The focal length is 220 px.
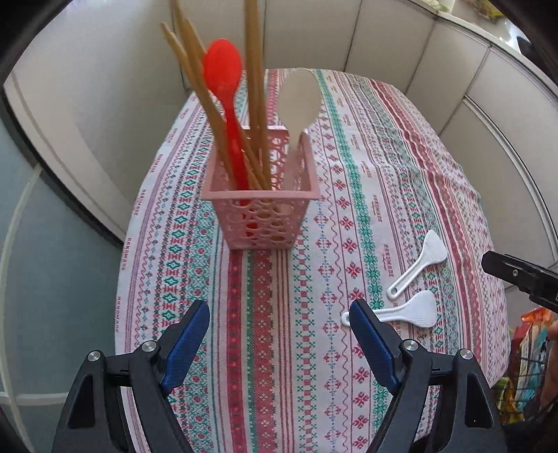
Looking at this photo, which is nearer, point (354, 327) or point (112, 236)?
point (354, 327)

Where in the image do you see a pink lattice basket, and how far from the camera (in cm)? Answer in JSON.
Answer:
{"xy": [262, 223], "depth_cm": 17.0}

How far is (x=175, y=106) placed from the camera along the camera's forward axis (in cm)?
75.4

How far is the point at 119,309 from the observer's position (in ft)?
0.59

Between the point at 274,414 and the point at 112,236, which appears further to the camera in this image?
the point at 112,236

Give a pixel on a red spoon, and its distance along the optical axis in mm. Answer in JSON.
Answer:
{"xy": [223, 70], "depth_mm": 101}

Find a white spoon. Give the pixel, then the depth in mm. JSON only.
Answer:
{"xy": [299, 97], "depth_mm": 133}

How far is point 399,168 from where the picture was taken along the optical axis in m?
0.29

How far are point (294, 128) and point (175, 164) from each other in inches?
7.91

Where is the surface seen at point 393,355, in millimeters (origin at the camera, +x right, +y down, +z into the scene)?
(44, 43, 66)

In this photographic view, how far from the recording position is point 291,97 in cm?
13.2

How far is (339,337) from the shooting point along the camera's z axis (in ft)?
0.64

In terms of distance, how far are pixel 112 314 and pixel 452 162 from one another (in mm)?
762

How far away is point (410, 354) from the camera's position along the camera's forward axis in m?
0.06

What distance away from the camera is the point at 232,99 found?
0.399 feet

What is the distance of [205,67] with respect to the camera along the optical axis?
0.10 m

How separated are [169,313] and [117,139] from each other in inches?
20.87

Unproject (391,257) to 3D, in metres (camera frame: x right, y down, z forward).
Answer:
(0.135, 0.016, 0.236)

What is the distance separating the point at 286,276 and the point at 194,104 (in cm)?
38.6

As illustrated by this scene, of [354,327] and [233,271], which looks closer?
[354,327]
